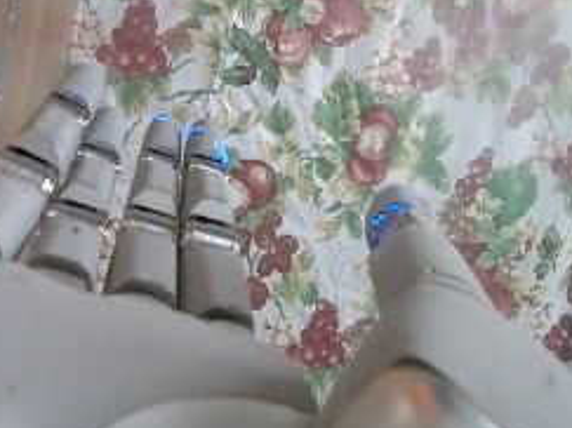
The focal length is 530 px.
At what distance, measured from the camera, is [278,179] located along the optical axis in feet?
2.15

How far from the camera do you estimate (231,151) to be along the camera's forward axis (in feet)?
2.08

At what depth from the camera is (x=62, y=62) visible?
53.0cm

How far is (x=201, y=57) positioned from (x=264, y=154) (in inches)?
5.21

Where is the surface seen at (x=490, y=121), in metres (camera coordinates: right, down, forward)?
(0.258, -0.114, 0.712)

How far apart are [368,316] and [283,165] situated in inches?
8.73

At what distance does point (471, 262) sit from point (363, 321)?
16.3 cm

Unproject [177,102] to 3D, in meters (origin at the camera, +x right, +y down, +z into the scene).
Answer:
(-0.130, -0.123, 0.603)

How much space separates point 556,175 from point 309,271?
0.35 meters

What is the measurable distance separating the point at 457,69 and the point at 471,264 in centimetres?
24.1

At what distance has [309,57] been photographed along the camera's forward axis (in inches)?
24.93

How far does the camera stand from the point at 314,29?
0.63m

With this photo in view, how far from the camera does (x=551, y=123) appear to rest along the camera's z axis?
0.73 metres

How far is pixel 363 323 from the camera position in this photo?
28.59 inches

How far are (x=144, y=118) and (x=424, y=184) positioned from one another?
36.5cm

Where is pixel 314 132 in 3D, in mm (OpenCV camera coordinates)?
(31, -94, 654)

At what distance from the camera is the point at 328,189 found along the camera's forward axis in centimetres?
67.5

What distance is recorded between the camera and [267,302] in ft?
2.25
